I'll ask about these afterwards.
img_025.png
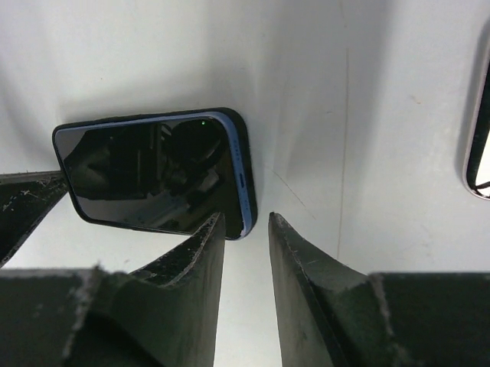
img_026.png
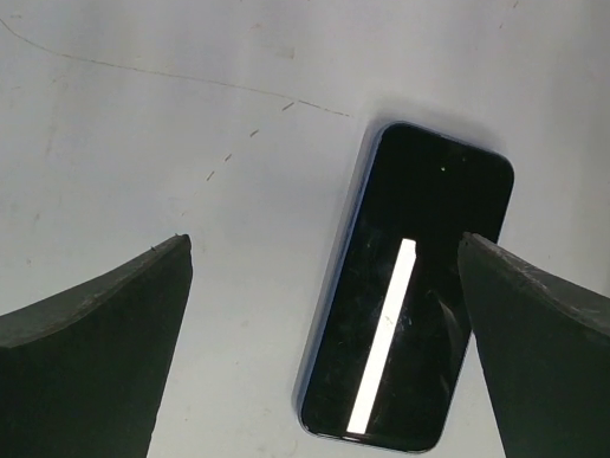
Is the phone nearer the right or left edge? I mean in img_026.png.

right

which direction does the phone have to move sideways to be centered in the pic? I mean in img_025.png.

right

